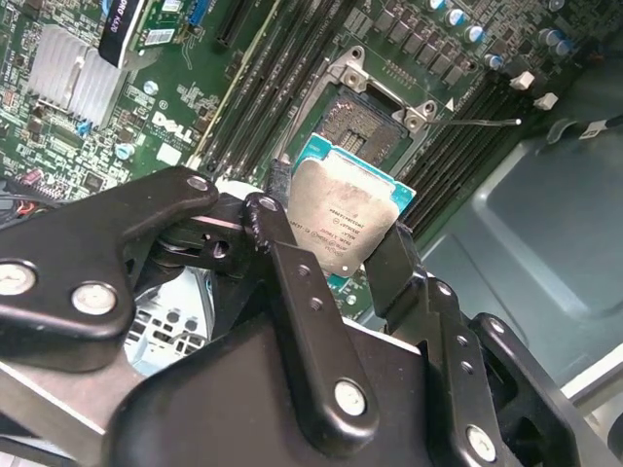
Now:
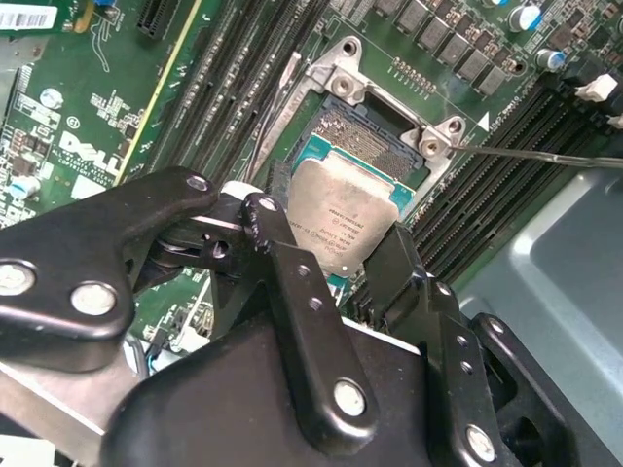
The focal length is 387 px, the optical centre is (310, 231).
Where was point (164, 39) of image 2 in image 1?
[231, 47]
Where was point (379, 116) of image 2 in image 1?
[376, 100]
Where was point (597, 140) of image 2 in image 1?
[531, 118]
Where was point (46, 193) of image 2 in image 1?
[138, 156]
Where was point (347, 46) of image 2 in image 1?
[354, 52]
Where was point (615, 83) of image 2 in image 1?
[533, 77]
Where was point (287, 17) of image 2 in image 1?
[315, 33]
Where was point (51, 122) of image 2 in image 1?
[148, 104]
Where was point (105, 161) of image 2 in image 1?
[183, 133]
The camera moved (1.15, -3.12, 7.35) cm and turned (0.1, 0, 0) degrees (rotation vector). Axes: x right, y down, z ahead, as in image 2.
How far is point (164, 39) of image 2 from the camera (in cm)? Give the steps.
Match in image 1: (231, 47)
Lens distortion: small
With the camera's turn undone = (231, 47) rotated by (-0.1, 0, 0) degrees = (231, 48)
Disparity in x = 231 - 164 = 67 px
Pixels from centre = 231 - 310 = -79 px
Depth = (focal length * move right - pixels from centre * move ahead) / disparity = (387 * 1.15 - (-79) * 7.35) / 67 = (445.05 - (-580.65)) / 67 = 1025.7 / 67 = 15.3 cm
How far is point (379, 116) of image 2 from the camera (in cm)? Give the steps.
Match in image 1: (376, 100)
Lens distortion: small
With the camera's turn undone = (376, 100) rotated by (-0.1, 0, 0) degrees = (376, 101)
Disparity in y = 101 - 116 = -15 px
Pixels from centre = 101 - 231 = -130 px
Depth = (focal length * move down - pixels from centre * move ahead) / disparity = (387 * (-3.12) - (-130) * 7.35) / (-15) = (-1207.44 - (-955.5)) / (-15) = -251.94 / (-15) = 16.8 cm
